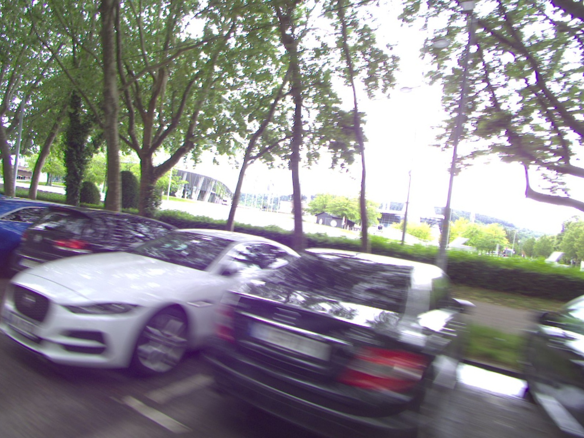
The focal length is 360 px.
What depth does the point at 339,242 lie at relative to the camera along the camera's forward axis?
52.8ft

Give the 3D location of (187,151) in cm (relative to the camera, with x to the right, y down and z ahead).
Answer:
(-639, -395, 2185)

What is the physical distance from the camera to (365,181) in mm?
14113

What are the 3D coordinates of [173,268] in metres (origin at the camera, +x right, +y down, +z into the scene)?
(-1.28, 0.51, 3.82)

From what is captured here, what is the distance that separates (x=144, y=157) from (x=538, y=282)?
19.2 meters

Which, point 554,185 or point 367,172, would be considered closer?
point 367,172

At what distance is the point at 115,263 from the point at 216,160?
1898cm

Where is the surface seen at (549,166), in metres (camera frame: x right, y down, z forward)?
(8.31, -1.62, 12.08)

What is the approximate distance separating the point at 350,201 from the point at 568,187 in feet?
180

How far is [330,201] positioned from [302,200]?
69.1m

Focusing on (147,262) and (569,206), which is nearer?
(147,262)

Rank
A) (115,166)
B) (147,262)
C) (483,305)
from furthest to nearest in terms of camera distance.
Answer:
(115,166) > (483,305) > (147,262)

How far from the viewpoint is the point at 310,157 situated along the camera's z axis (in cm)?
2293

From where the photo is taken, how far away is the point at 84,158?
2471 centimetres

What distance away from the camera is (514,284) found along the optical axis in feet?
43.5

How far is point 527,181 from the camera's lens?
1342 centimetres

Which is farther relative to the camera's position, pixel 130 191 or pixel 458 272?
pixel 130 191

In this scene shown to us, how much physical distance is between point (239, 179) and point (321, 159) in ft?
24.7

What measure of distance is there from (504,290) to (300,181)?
367 inches

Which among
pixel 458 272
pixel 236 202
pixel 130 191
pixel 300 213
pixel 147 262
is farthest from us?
pixel 130 191

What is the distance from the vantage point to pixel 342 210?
243 feet

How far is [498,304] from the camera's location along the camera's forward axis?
1119cm

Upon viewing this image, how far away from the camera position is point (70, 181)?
24.0 meters
